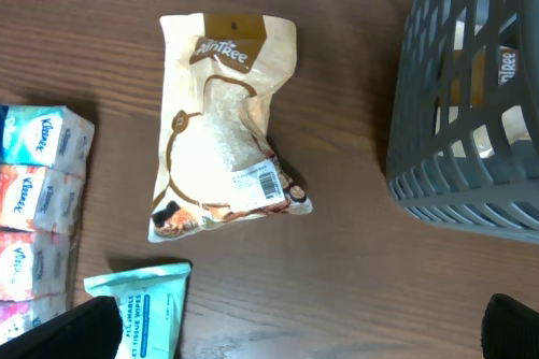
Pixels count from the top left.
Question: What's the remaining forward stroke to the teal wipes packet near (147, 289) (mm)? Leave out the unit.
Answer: 162

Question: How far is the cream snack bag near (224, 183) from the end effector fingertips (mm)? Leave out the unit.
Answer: 235

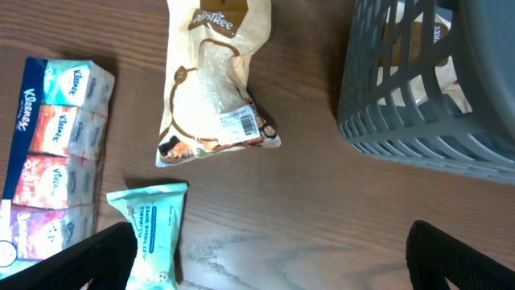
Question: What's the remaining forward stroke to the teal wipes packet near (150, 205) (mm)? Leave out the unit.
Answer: 162

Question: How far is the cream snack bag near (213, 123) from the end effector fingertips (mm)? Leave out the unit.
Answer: 232

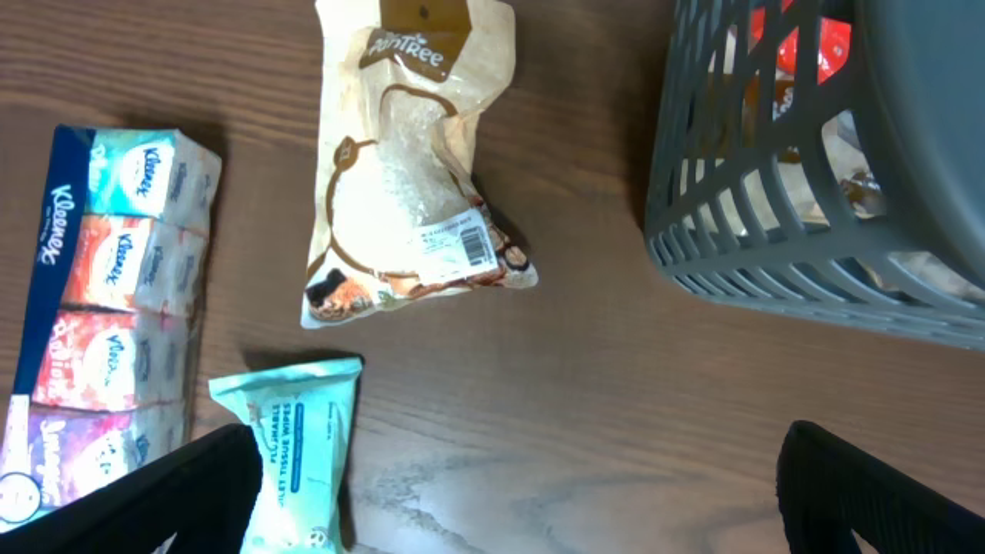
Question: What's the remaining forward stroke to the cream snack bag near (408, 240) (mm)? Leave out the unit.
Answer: 223

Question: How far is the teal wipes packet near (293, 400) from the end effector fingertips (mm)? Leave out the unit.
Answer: 236

